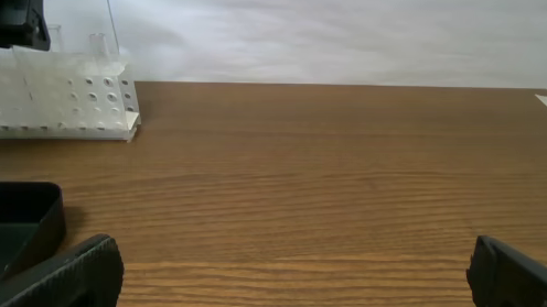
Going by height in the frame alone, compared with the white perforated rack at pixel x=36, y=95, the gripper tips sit lower.
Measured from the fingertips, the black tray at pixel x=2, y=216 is 13.1 in away.
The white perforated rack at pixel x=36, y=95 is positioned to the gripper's left.
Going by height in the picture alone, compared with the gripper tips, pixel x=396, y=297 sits lower.
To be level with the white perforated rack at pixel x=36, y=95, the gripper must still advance 11.3 in.
